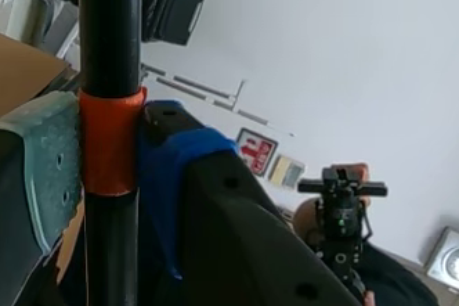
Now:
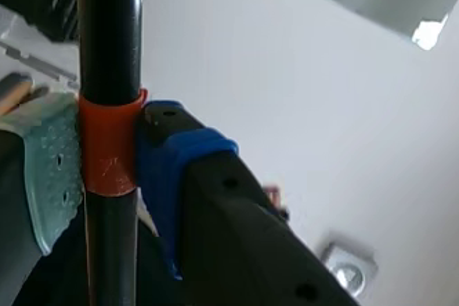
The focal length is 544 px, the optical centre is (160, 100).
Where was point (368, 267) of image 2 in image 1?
out of view
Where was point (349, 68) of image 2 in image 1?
[449, 41]
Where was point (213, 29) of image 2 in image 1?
[298, 14]
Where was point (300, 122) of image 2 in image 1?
[399, 102]
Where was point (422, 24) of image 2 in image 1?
out of view
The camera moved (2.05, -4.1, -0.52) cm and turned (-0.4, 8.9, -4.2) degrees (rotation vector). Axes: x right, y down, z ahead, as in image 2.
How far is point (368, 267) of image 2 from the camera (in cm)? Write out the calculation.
Match in image 1: out of view, so can't triangulate
Depth: about 237.5 cm
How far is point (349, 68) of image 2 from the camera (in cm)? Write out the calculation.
Match in image 1: (449, 41)
Lens distortion: small
With the camera's turn undone = (449, 41) rotated by (0.4, -8.9, 4.2) degrees = (352, 58)
Parallax in y = 58 - 68 = -10 px
Pixels from centre = 58 - 100 = -42 px
Depth = (focal length * move down - pixels from centre * move ahead) / parallax = (544 * (-4.1) - (-42) * (-0.52)) / (-10) = (-2230.4 - 21.84) / (-10) = -2252.24 / (-10) = 225.2 cm
